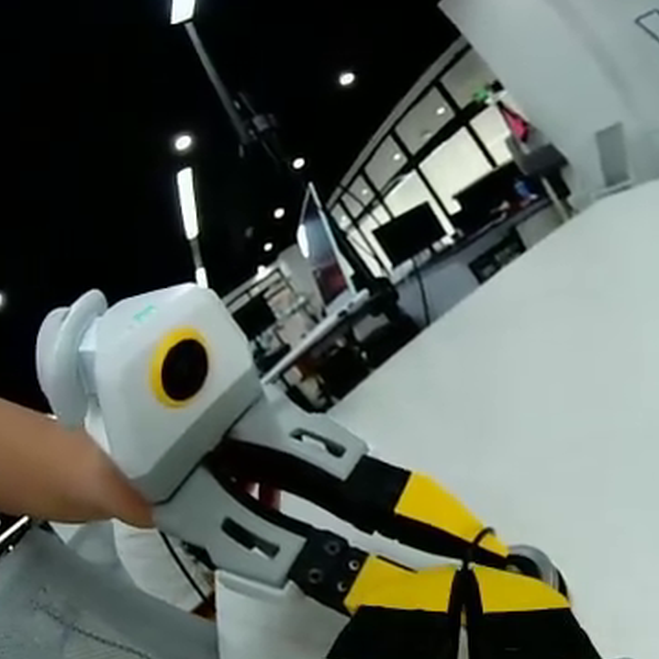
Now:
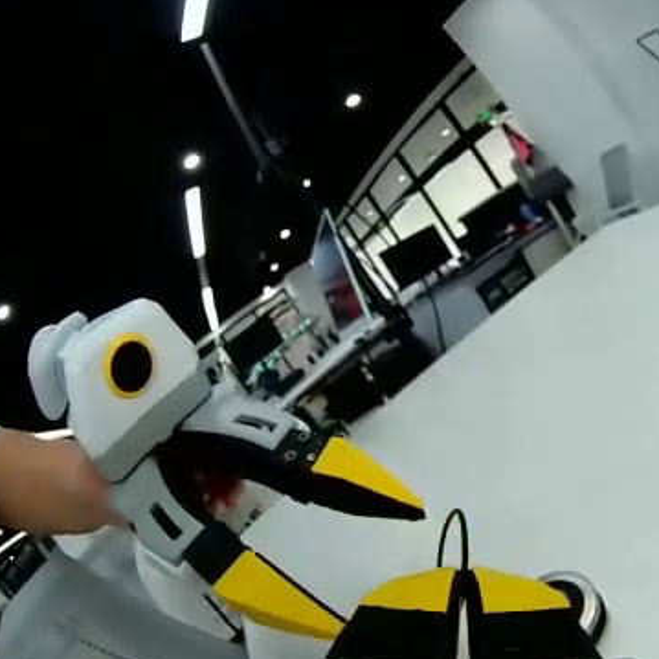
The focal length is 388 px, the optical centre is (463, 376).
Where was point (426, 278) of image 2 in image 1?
[420, 255]
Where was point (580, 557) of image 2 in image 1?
[553, 531]
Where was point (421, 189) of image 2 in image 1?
[416, 168]
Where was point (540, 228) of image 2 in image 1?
[534, 205]
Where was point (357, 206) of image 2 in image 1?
[351, 185]
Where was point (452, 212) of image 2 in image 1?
[446, 189]
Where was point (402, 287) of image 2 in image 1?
[395, 264]
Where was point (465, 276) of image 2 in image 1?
[457, 252]
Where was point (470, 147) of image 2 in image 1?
[465, 125]
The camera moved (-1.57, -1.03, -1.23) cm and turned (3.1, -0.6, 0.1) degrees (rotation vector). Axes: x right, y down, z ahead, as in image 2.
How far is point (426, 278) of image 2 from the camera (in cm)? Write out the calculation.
Match in image 1: (420, 255)
Lens distortion: small
With the camera's turn undone = (420, 255) rotated by (-3.1, 0.6, -0.1) degrees = (425, 278)
Disparity in x = 425 - 426 = -1 px, too small to triangulate
Depth ≈ 270.8 cm
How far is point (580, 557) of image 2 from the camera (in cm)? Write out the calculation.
Match in image 1: (553, 531)
Lens distortion: too large to triangulate
Depth ≈ 17.4 cm
